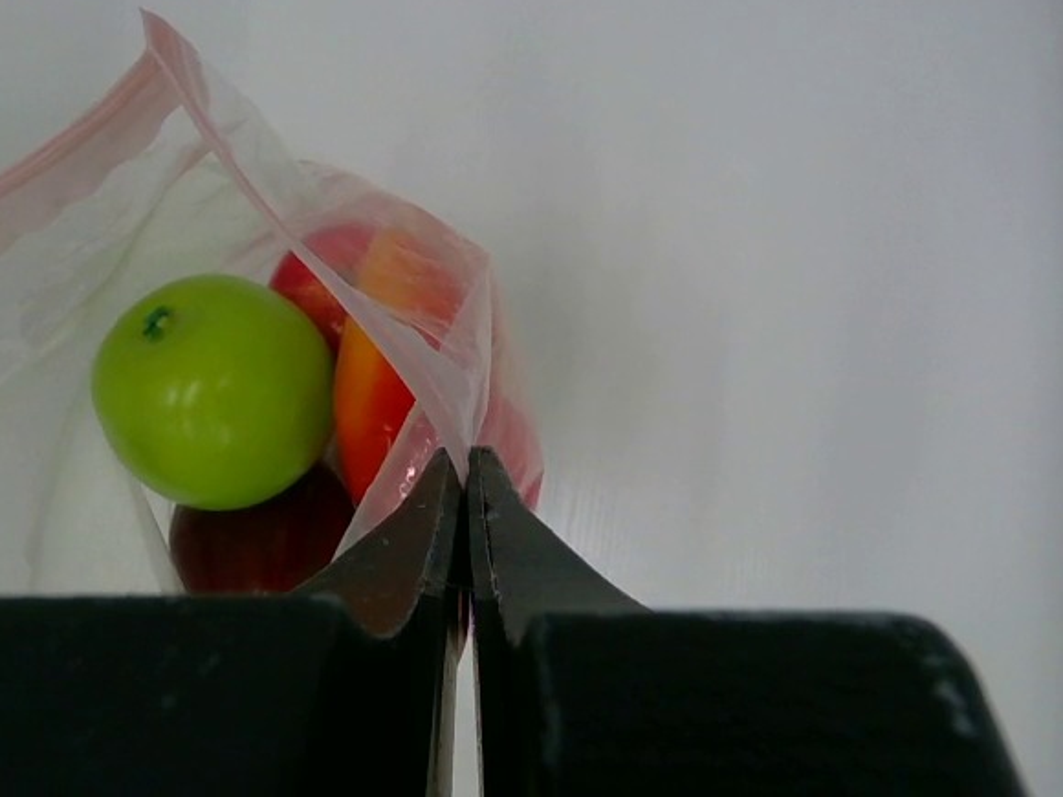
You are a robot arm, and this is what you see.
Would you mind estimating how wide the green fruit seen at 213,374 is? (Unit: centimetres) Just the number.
7.6
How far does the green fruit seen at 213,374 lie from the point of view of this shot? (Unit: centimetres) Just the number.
21.9
